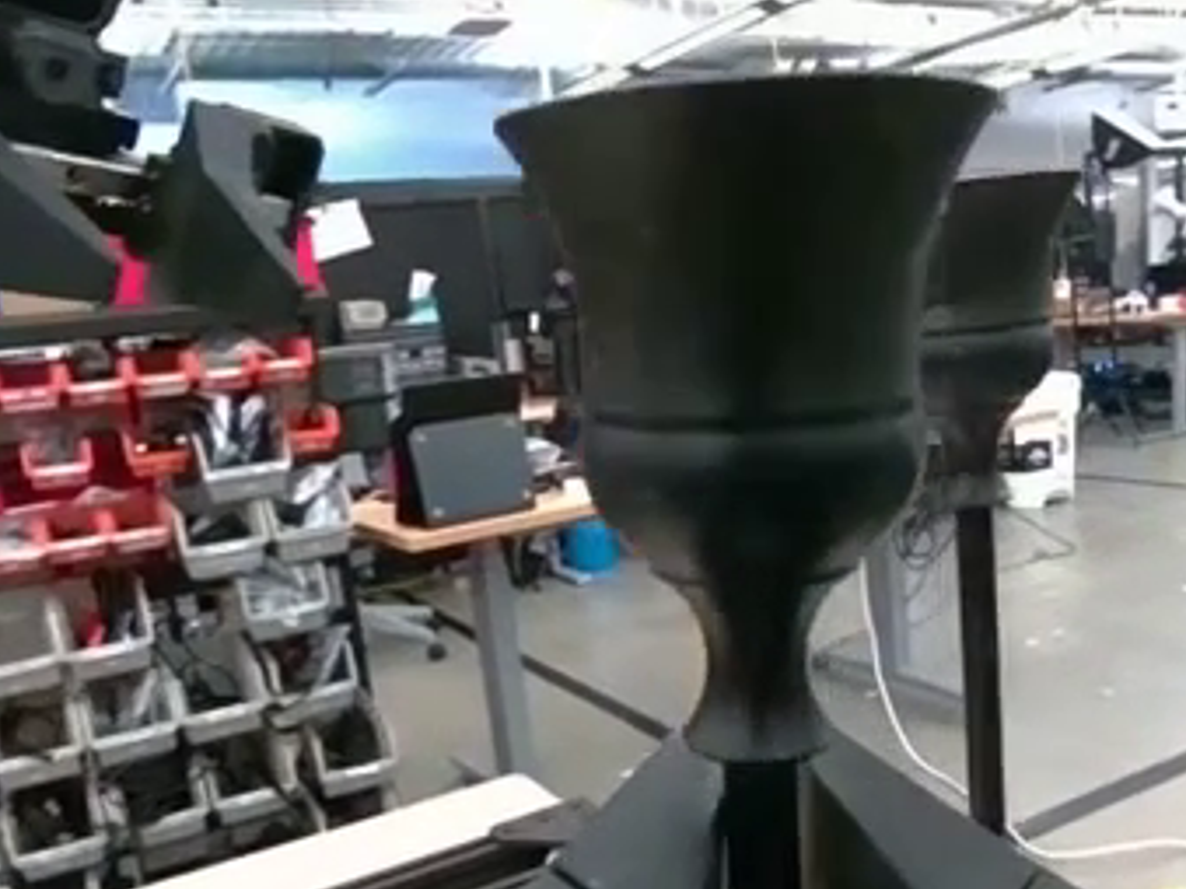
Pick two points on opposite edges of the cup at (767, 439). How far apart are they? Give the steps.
Actual size: about 5.2 cm
Edge pixels: (746, 80), (786, 761)
Size in pixels = sqrt((786 - 746)^2 + (761 - 80)^2) = 682 px
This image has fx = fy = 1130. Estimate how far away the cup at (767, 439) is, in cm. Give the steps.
Distance = focal length * actual size / size in pixels = 1130 * 5.2 / 682 = 8.6 cm
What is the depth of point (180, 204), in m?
0.323
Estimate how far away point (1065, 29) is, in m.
5.287
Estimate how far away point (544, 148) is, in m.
0.085
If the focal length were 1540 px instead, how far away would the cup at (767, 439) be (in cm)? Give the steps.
Distance = focal length * actual size / size in pixels = 1540 * 5.2 / 682 = 11.7 cm
